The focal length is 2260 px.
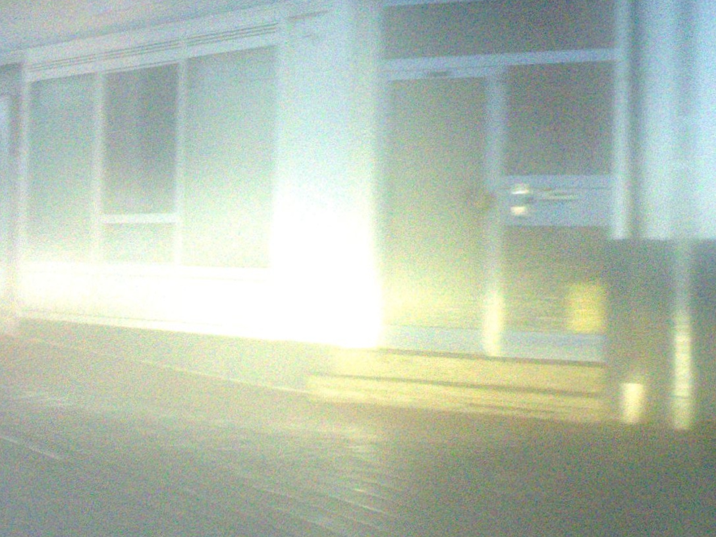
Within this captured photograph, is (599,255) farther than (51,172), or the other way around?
(51,172)

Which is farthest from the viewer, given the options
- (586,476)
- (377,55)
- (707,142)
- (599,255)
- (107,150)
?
(107,150)

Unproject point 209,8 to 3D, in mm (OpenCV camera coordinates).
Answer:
(-1217, -2117, 18433)

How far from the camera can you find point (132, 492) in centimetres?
1163

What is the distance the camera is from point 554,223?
15.0m

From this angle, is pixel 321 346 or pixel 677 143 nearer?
pixel 677 143

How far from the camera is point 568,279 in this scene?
588 inches

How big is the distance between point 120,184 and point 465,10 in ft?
15.9

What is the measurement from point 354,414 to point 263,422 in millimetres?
693

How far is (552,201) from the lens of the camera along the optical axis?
1497 centimetres

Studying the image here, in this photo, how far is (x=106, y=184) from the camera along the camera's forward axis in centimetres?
1936

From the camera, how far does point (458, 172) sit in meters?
16.0

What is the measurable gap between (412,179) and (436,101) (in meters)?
0.59

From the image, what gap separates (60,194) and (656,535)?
11.8 m

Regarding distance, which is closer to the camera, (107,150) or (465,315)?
(465,315)

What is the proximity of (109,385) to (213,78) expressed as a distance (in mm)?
2588

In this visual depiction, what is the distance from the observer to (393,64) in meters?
15.8

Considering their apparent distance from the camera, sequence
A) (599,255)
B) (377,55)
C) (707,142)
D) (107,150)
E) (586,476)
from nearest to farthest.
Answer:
(586,476), (707,142), (599,255), (377,55), (107,150)

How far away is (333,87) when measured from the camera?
16.2 metres

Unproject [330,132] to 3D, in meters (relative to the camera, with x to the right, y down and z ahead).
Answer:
(-0.19, -0.97, 16.23)

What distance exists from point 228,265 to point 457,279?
2.43 meters

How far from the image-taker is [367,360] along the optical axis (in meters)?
15.7

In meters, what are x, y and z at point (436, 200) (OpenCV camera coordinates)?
(0.55, -0.47, 15.95)
